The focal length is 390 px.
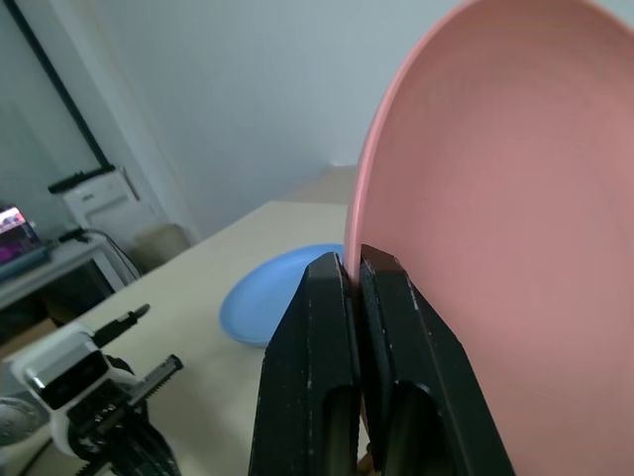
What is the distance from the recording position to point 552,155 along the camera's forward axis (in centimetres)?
14.5

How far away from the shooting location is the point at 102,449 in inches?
10.28

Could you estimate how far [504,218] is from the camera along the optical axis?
0.432 ft

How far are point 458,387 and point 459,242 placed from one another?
71mm

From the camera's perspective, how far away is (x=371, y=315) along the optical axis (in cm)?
7.2

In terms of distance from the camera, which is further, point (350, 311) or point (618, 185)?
point (618, 185)

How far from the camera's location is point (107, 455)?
0.262 meters

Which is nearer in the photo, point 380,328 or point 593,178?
point 380,328

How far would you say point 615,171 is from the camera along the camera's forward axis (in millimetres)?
154

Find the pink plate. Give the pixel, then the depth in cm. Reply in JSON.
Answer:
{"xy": [505, 198], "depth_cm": 13.3}

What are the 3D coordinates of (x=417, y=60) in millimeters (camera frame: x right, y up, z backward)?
(27, 45, -100)

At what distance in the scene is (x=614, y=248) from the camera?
14.9cm

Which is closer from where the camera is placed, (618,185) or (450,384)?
(450,384)

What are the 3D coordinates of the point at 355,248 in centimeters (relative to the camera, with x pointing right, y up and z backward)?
(0.9, -0.2, -8.4)

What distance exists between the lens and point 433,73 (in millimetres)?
110

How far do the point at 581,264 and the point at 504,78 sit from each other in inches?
2.88
